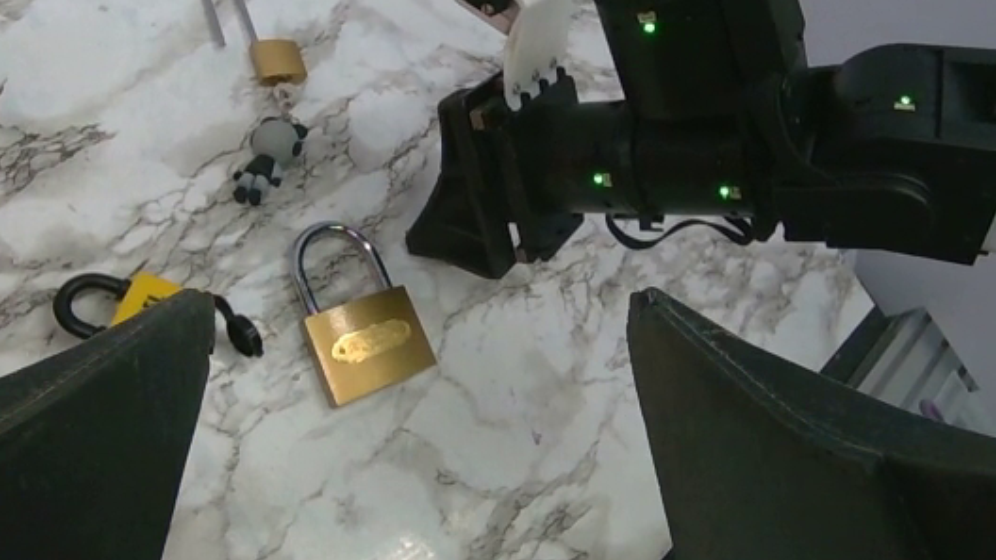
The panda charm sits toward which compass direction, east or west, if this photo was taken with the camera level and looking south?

east

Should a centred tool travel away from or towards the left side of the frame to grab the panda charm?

towards

